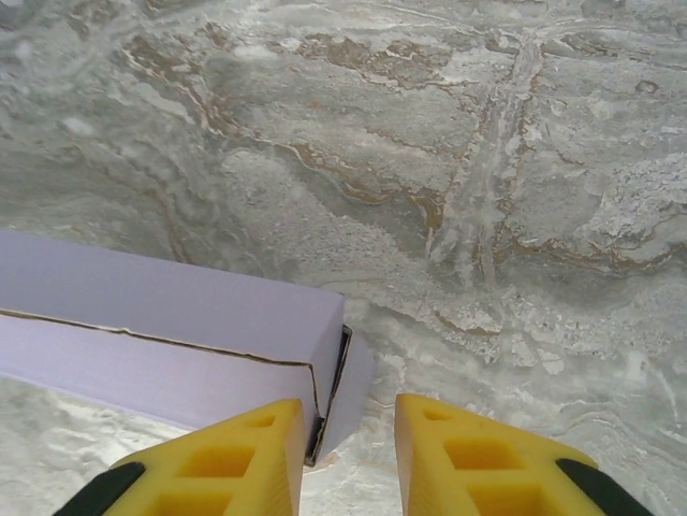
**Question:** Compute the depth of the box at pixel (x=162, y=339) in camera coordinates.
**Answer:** 11.7 cm

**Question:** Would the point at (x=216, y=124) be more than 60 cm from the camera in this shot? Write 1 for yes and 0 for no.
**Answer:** 0

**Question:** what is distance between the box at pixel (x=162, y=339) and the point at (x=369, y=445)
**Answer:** 16.8 cm

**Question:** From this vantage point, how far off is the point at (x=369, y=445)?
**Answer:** 24.4 cm

